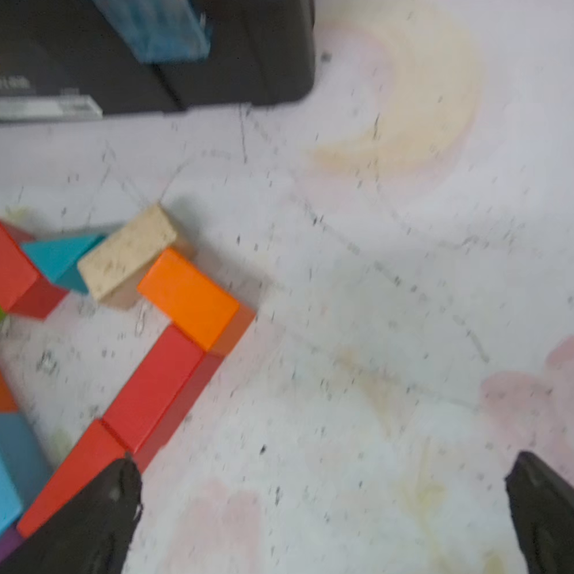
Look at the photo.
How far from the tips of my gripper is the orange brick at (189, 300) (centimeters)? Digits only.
14.7

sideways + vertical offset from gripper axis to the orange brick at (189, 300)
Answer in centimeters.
7.4 left and 3.0 down

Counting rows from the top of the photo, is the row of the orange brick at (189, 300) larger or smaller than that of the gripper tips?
smaller

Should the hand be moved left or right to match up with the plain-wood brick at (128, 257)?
left

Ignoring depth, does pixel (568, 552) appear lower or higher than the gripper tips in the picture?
lower

